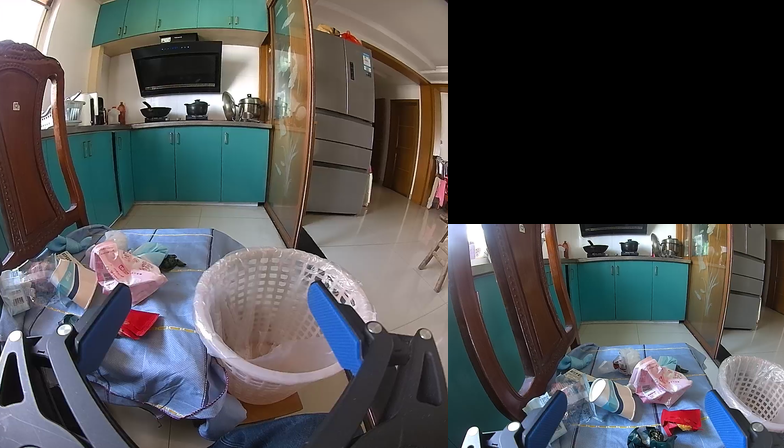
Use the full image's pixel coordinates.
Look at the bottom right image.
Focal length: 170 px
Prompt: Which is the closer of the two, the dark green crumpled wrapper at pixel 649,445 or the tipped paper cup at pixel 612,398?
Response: The dark green crumpled wrapper.

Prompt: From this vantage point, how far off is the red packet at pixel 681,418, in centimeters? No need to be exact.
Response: Roughly 29 centimeters.

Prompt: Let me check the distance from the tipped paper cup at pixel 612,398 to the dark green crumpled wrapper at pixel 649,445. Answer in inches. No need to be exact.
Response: Roughly 5 inches.

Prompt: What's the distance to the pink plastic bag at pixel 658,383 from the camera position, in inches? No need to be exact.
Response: Roughly 13 inches.

